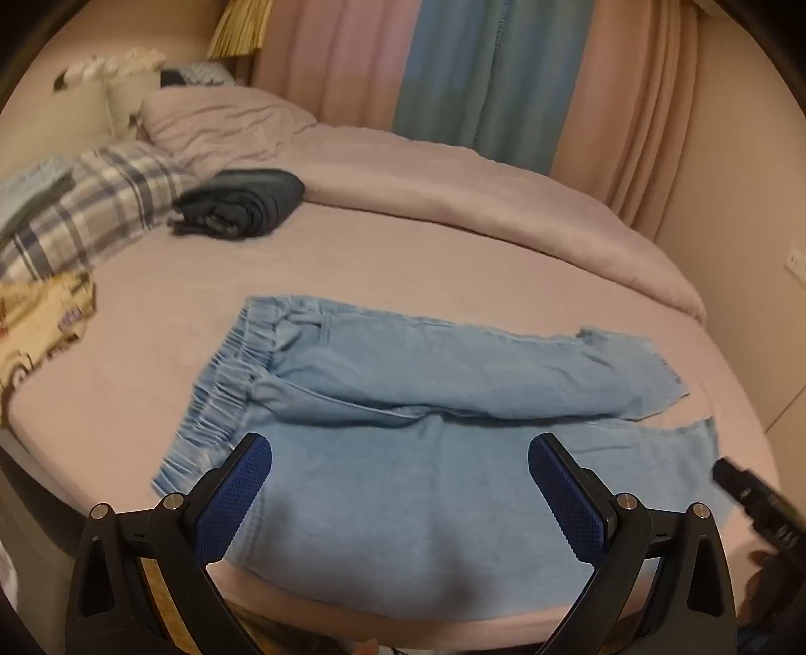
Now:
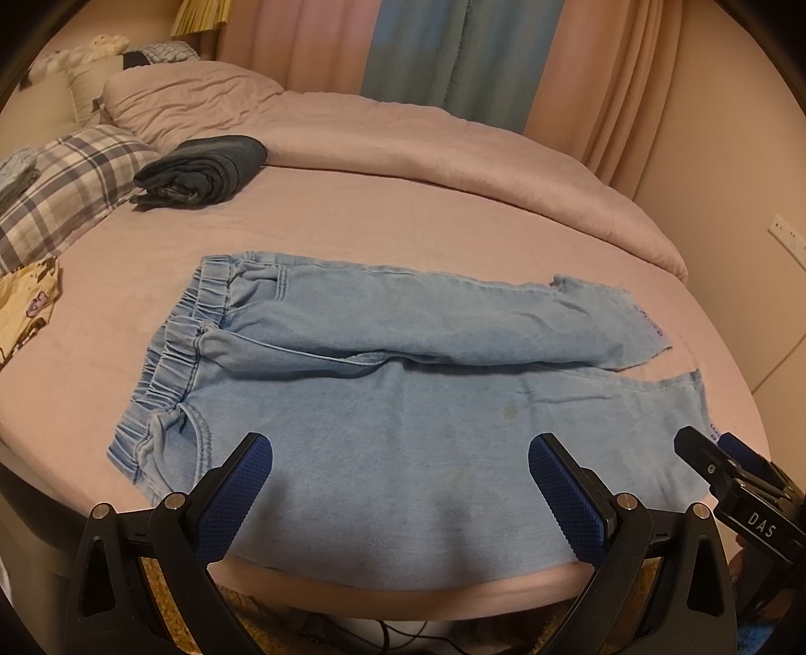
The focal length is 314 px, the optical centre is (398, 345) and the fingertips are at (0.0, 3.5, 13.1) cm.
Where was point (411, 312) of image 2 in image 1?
[450, 365]
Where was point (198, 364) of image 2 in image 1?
[247, 406]
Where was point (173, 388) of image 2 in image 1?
[222, 427]
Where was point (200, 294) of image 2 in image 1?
[247, 336]
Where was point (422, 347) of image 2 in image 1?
[462, 402]
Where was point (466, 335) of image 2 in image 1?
[502, 390]
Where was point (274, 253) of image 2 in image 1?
[318, 298]
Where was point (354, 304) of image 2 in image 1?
[397, 355]
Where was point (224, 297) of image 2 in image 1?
[271, 340]
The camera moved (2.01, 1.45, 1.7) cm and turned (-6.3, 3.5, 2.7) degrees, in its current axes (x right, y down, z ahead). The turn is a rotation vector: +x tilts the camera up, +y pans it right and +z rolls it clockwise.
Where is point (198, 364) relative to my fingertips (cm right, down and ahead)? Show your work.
In image 1: (247, 406)
Lens distortion: too large to triangulate
Depth ≈ 18.9 cm
Right of the camera ≈ -14.2 cm
Down from the camera ≈ 1.3 cm
From the fingertips = (right, down, depth) − fingertips = (-14.2, 1.3, 18.9) − (0.0, 3.5, 13.1) = (-14.2, -2.2, 5.8) cm
Would closing now pinch that exact spot? no
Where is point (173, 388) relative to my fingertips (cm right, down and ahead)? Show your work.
In image 1: (222, 427)
Lens distortion: too large to triangulate
Depth ≈ 17.2 cm
Right of the camera ≈ -15.4 cm
Down from the camera ≈ 2.9 cm
From the fingertips = (right, down, depth) − fingertips = (-15.4, 2.9, 17.2) − (0.0, 3.5, 13.1) = (-15.4, -0.6, 4.1) cm
Would closing now pinch that exact spot? no
